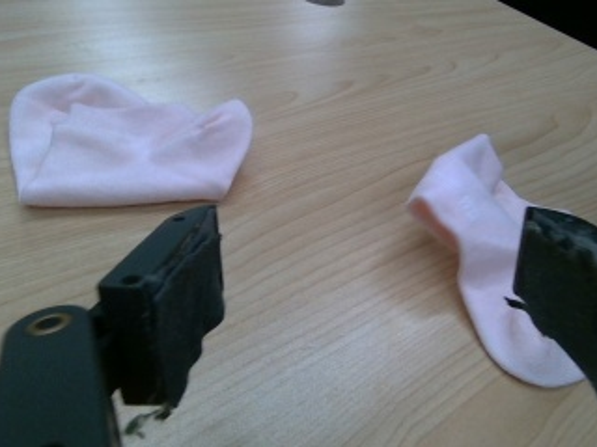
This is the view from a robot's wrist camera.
Prompt: I'm trying to figure out if pixel x=183, y=138 or pixel x=282, y=149 is closer to the camera. Which?
A. pixel x=282, y=149
B. pixel x=183, y=138
Response: B

Prompt: Figure out whether pixel x=277, y=170 or pixel x=226, y=392 is nearer the camera.
A. pixel x=226, y=392
B. pixel x=277, y=170
Response: A

Prompt: which one is more distant pixel x=467, y=256 or pixel x=547, y=125
A. pixel x=547, y=125
B. pixel x=467, y=256
Response: A

Prompt: So is pixel x=568, y=261 further from the camera than 0.04 metres, would you say?
A. No
B. Yes
Response: B

